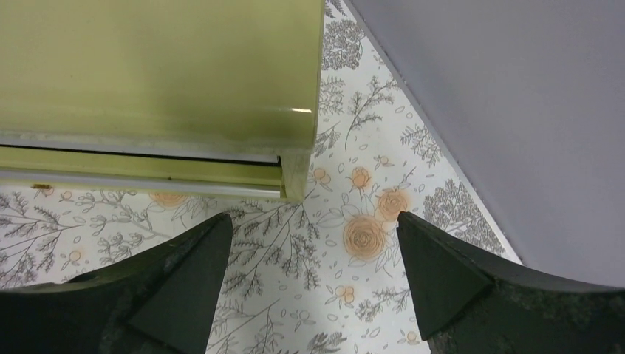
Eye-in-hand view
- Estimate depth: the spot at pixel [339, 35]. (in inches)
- 13.3 inches
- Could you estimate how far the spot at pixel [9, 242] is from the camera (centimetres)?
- 27.1 centimetres
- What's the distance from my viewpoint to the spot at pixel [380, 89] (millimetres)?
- 326 millimetres
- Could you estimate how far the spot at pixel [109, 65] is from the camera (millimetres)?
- 120 millimetres
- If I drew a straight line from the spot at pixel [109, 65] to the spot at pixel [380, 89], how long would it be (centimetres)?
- 25.7 centimetres
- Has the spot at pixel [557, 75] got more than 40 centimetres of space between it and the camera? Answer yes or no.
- no
